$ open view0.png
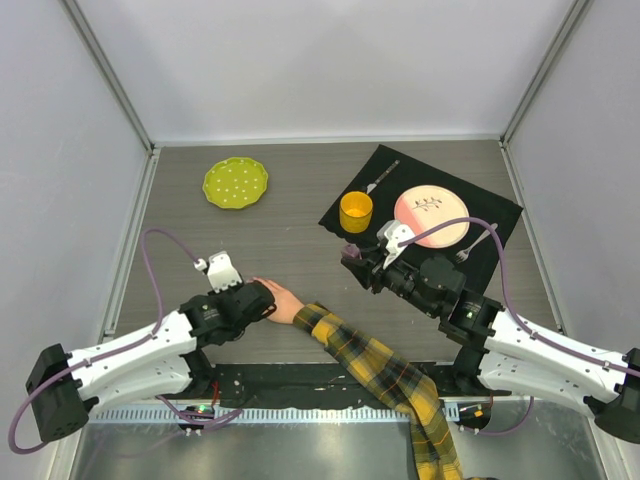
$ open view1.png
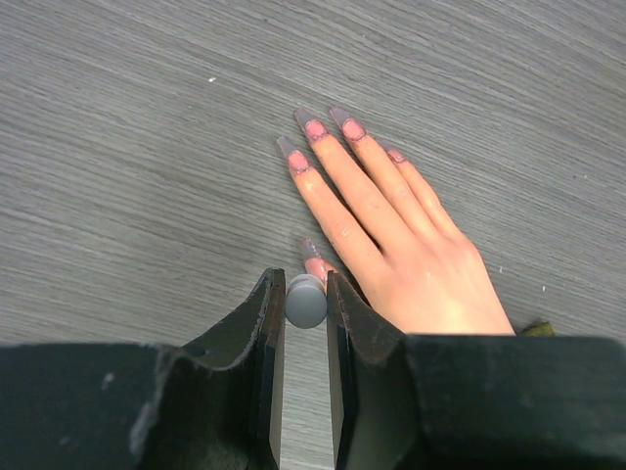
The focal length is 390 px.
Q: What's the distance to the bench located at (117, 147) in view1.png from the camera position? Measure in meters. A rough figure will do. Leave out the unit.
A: 0.19
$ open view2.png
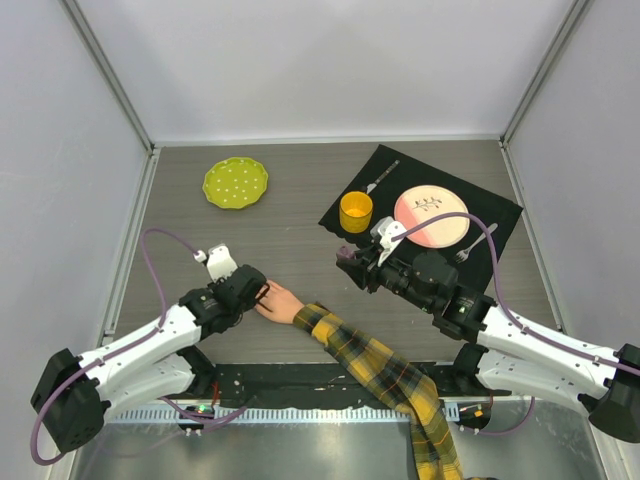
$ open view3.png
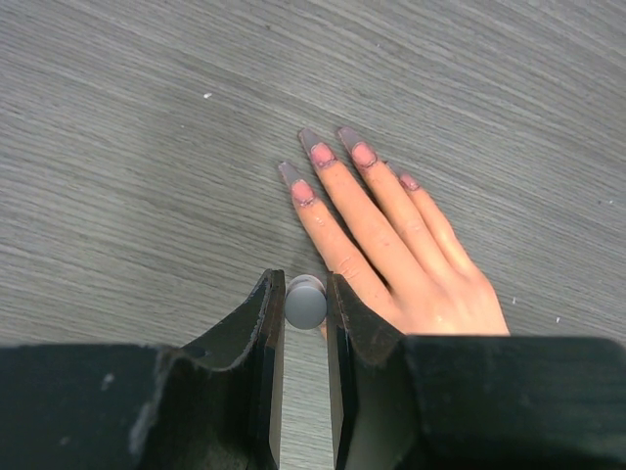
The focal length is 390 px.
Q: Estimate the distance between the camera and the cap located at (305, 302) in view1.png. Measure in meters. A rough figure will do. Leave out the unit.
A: 0.13
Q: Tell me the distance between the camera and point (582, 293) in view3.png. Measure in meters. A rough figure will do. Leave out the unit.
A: 0.24
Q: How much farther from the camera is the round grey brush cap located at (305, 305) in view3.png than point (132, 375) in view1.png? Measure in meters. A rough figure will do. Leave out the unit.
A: 0.10
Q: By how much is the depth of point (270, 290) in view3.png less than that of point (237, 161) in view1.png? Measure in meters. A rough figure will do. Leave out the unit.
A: 0.08
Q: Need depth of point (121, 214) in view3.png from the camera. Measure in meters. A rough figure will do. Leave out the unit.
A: 0.18
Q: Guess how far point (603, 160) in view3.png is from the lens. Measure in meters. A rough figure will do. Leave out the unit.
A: 0.23
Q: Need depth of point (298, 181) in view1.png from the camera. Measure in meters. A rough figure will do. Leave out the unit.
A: 0.20
